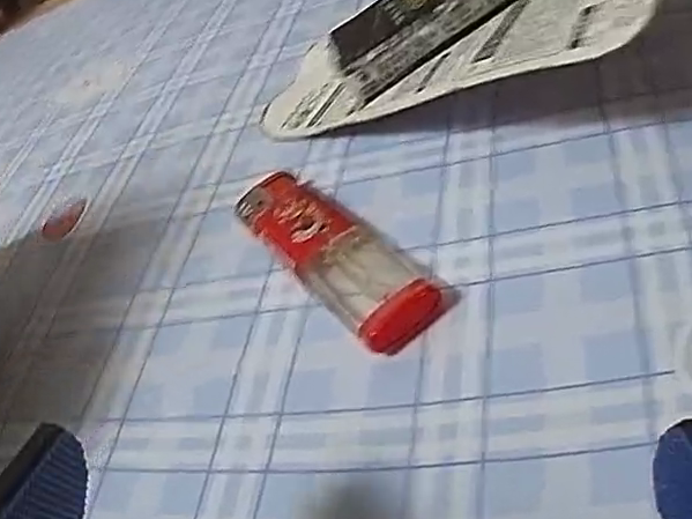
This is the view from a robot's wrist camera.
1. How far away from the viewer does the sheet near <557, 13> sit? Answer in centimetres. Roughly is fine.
19 centimetres
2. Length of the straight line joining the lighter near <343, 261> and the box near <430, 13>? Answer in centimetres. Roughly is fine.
9 centimetres
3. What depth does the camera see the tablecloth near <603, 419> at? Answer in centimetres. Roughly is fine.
14 centimetres
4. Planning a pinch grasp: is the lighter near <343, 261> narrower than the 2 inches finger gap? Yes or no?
yes
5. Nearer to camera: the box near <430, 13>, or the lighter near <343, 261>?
the lighter
